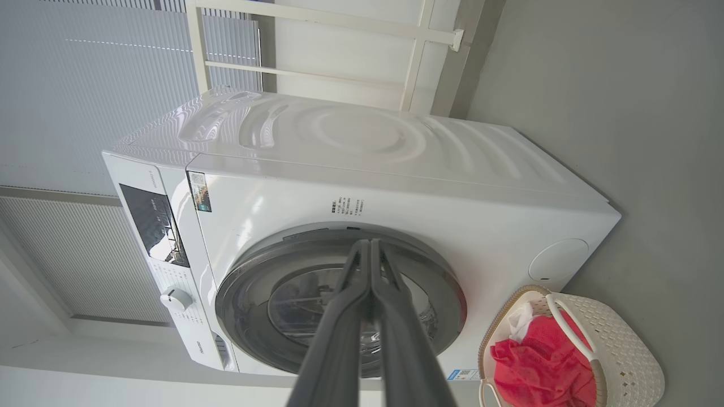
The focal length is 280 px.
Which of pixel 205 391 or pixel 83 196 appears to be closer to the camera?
pixel 83 196

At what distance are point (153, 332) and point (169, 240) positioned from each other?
2184 millimetres

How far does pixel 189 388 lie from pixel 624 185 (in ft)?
7.63

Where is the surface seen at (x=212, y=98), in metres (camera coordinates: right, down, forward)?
(-0.355, -0.305, 0.671)

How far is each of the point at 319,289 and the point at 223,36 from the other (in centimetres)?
114.1

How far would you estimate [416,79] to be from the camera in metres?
1.16

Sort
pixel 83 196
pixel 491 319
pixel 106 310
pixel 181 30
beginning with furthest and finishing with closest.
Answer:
pixel 106 310, pixel 83 196, pixel 181 30, pixel 491 319

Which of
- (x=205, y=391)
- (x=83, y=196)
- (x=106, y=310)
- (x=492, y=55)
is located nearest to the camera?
(x=492, y=55)

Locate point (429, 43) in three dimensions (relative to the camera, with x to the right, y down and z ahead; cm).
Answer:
(28.4, -74.1, 113.1)

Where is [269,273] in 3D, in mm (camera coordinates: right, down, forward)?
(-154, 84, 474)

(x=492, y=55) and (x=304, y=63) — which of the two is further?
(x=304, y=63)

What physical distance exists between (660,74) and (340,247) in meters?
0.57

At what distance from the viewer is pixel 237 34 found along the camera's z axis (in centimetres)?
110.0

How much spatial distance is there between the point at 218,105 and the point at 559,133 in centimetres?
78.2

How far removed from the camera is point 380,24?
1063 millimetres

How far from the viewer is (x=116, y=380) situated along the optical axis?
177.3cm

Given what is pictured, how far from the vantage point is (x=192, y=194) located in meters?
0.42

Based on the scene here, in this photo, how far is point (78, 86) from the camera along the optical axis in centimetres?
121.0

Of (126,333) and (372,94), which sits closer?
(372,94)

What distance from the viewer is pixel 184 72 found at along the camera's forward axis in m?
1.20

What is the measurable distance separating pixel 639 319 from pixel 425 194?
39.0 centimetres

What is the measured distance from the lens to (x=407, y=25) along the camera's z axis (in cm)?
106.6

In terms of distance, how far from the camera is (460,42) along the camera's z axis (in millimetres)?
1049
